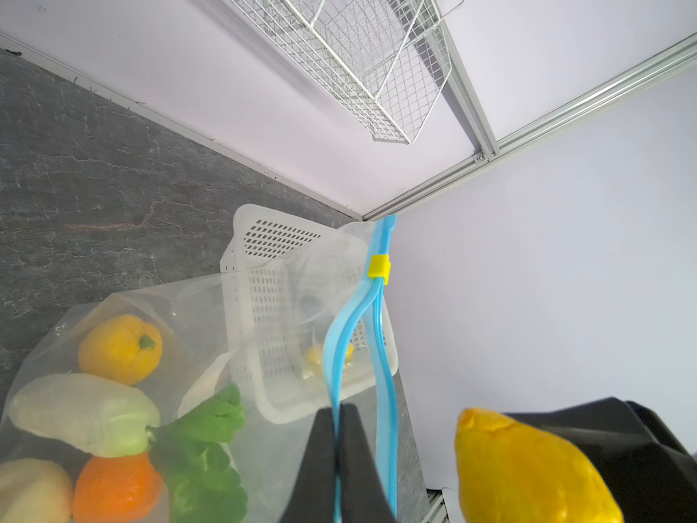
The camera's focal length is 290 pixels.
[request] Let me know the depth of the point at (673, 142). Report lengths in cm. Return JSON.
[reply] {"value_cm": 62.4}
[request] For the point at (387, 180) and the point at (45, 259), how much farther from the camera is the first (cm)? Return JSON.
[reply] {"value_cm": 54.1}
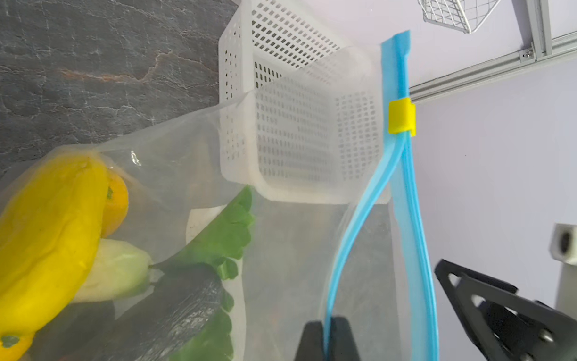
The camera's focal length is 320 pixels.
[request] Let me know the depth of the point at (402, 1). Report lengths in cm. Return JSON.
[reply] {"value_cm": 54.0}
